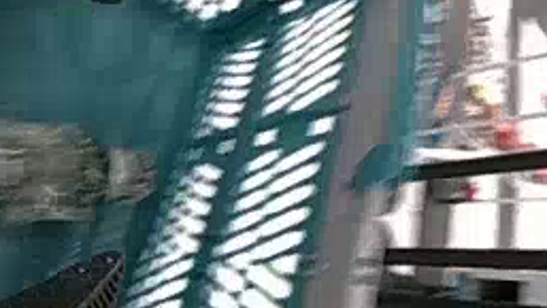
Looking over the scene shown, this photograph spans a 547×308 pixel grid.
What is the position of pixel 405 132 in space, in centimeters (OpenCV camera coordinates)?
(6.8, -1.1, 23.2)

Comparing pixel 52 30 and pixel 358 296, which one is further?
pixel 52 30

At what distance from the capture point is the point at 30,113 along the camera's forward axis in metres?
0.353

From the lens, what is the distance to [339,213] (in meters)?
0.233

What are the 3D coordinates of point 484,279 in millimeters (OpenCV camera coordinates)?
(842, 500, 1804)

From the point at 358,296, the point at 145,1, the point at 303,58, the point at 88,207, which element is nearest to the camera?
the point at 358,296

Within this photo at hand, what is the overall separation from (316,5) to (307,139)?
0.121 meters

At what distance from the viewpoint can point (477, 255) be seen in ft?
4.711

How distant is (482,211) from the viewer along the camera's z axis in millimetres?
2305

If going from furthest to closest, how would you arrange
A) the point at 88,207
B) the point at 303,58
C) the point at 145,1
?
1. the point at 145,1
2. the point at 88,207
3. the point at 303,58

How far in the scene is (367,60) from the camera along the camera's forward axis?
0.267 m

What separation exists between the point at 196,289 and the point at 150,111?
0.174 m

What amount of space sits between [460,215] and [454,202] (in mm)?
72

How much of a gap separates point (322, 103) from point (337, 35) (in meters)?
0.054

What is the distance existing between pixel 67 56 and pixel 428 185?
1973 millimetres

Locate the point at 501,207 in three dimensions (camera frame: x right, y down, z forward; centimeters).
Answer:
(124.9, 29.1, 244.9)

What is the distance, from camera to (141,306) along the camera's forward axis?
34.5 cm

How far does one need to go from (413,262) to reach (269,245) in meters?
1.445

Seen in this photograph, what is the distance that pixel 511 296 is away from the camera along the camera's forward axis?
5.697 feet

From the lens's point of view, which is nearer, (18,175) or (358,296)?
(358,296)

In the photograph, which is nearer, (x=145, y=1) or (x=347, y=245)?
(x=347, y=245)

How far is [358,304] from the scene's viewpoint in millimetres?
209

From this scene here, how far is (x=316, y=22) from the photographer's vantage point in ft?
1.097
